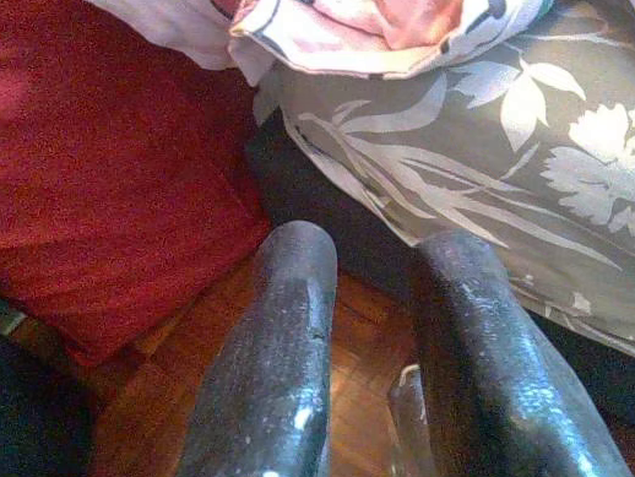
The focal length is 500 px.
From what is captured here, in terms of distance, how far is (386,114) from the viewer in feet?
1.28

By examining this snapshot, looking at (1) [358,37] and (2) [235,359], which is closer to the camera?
(2) [235,359]

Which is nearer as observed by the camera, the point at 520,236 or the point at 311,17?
the point at 311,17

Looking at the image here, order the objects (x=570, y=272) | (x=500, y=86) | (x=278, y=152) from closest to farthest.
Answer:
(x=500, y=86) < (x=570, y=272) < (x=278, y=152)

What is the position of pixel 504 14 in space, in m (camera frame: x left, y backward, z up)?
(-0.114, -0.295, 0.137)

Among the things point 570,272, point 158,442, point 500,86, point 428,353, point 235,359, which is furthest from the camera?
point 158,442

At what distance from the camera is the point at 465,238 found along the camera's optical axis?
8.9cm

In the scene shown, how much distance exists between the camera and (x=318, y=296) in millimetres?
75

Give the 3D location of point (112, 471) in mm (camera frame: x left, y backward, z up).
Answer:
(259, -634, -294)

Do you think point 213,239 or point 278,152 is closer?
point 278,152

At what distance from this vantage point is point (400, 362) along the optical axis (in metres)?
0.67

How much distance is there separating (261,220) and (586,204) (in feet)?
1.56

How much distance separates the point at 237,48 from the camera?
35.8 centimetres

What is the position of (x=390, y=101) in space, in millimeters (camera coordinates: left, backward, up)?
(-56, -378, 106)

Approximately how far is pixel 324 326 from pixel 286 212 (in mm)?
565

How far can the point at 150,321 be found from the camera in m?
0.69

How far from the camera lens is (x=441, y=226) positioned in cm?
44.0

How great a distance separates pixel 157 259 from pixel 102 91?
23.0 cm

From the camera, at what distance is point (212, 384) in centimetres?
6.5

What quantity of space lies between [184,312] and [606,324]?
543mm

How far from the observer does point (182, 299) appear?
2.317 ft

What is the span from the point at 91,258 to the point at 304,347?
1.832ft

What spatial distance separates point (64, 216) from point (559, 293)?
1.573 ft
